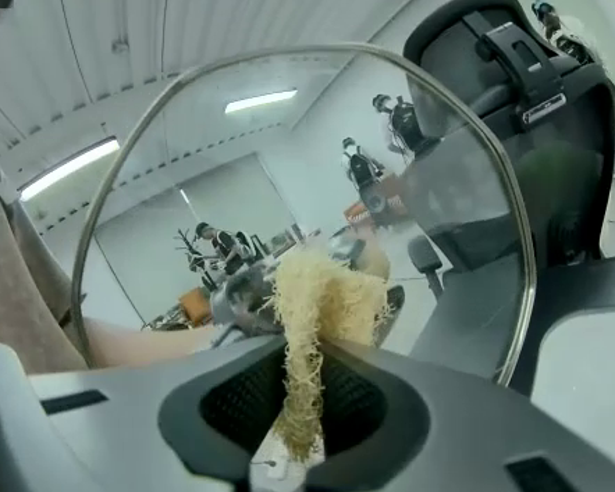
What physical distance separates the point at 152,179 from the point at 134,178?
332mm

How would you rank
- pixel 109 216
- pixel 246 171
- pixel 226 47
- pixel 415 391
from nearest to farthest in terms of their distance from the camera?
pixel 415 391
pixel 226 47
pixel 109 216
pixel 246 171

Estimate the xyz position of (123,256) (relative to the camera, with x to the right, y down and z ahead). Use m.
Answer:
(-3.212, 0.225, 2.970)

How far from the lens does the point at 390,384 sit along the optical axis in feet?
0.210

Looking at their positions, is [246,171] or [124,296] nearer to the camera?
[124,296]

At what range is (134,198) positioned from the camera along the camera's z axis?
2998 mm

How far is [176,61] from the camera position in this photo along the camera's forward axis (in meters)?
1.439

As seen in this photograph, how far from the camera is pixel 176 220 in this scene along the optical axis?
138.93 inches

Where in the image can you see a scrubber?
(309, 314)

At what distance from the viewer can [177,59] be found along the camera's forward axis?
4.653ft

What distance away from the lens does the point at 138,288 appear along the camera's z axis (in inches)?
120.50

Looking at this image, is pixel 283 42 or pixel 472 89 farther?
pixel 283 42

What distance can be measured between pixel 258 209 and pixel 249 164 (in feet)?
3.373

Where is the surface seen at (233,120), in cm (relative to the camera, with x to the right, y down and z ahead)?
(-130.3, -219.4, 319.9)

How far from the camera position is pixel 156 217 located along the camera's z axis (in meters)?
3.344

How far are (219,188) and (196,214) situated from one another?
71.4 cm

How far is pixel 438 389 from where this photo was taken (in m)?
0.054

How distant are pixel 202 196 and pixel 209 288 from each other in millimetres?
1804
